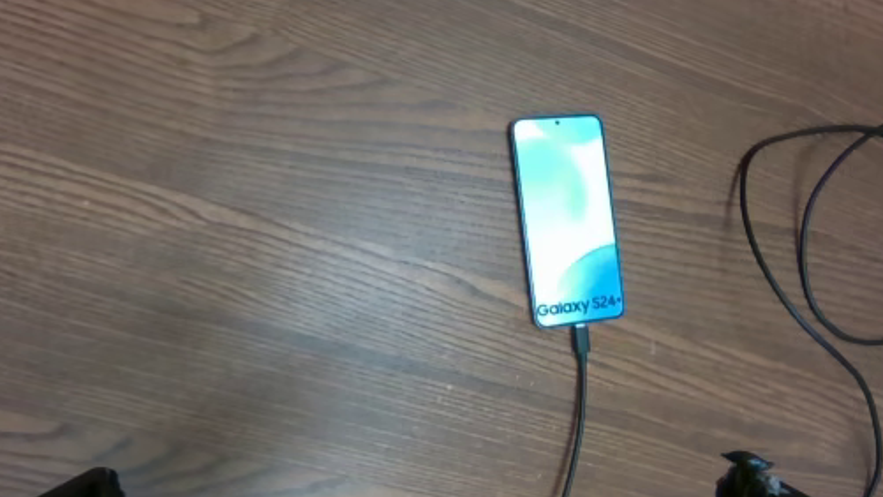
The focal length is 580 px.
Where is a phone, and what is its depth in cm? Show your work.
Position in the image: (556, 140)
Edge pixels: (554, 116), (581, 324)
Apparent size = √((581 - 554)² + (324 - 116)²) = 210 px
True size ≈ 15.7 cm
Depth = focal length × true size / apparent size = 580 × 15.7 / 210 = 43.4 cm
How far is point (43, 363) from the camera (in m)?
0.358
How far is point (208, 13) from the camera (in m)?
0.385
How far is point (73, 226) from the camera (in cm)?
36.4
